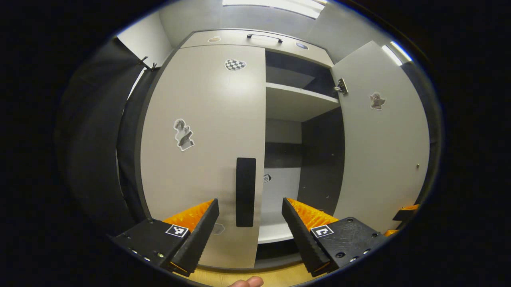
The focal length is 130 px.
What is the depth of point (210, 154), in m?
0.207
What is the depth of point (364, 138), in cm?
22.3
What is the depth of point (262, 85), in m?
0.233
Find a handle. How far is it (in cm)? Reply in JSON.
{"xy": [245, 191], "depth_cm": 18.2}
